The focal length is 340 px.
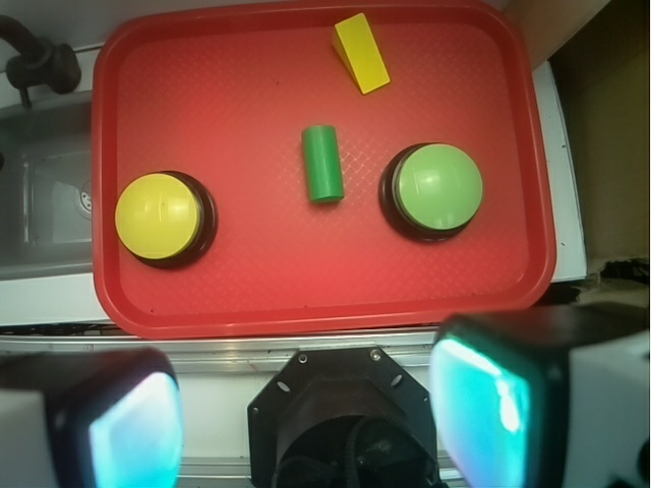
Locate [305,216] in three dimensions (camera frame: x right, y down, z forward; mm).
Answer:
(-3, -29, 300)

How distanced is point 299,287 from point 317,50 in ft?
0.730

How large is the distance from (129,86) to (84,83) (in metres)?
0.052

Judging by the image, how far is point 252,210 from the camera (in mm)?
301

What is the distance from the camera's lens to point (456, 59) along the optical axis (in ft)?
1.018

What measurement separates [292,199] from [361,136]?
8.6 centimetres

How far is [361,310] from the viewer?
0.295 meters

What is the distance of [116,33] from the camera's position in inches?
11.94

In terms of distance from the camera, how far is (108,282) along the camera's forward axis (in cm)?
28.9

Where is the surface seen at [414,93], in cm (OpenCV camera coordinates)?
(9.8, -14.6, 30.7)

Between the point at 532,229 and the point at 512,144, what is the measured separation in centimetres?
8.2

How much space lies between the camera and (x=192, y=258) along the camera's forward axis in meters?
0.294

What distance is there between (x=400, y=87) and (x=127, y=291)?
1.024ft

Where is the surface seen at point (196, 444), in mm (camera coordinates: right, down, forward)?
(-99, 173, 287)

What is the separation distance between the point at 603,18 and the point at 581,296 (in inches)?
10.03

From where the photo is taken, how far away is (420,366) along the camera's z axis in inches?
11.43

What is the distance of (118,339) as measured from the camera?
29.8 centimetres

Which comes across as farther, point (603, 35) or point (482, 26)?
point (482, 26)

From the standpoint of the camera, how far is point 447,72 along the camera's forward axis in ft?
1.014
